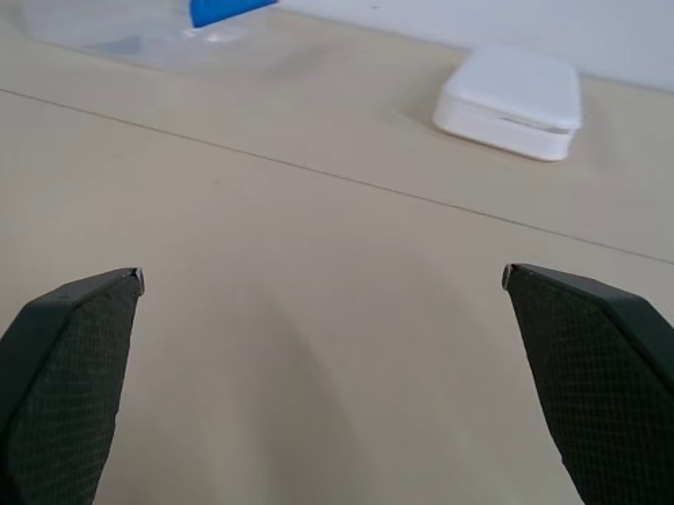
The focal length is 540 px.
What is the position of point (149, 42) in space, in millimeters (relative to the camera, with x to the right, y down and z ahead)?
(-121, -136, 337)

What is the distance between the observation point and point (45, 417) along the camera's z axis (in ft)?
0.198

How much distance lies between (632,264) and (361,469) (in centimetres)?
17.9

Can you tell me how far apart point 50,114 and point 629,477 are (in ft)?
0.988

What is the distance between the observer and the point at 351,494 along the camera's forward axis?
0.132 meters

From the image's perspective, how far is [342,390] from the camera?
157 mm

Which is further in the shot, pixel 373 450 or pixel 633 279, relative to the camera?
pixel 633 279

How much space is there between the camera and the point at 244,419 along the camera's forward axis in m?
0.142

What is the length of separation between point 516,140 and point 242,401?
24.9 centimetres

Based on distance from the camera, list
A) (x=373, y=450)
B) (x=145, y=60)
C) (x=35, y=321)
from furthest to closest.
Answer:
(x=145, y=60) > (x=373, y=450) > (x=35, y=321)

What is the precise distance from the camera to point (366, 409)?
0.503ft

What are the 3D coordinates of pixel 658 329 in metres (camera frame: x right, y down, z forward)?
(0.041, 0.010, 0.071)

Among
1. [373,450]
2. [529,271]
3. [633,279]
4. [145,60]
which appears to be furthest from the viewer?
[145,60]

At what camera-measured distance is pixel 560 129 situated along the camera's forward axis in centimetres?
31.5

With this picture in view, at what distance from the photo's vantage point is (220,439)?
0.135 m

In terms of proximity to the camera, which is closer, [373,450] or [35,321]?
[35,321]

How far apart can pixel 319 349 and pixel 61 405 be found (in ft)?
0.356

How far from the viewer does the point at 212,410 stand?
14.1 cm

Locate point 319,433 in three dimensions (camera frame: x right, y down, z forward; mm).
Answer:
(-5, 49, 144)

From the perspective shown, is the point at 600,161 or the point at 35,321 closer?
the point at 35,321

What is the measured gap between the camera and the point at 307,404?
15.1cm

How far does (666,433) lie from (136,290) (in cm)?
8.4

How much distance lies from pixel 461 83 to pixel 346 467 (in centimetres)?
25.8
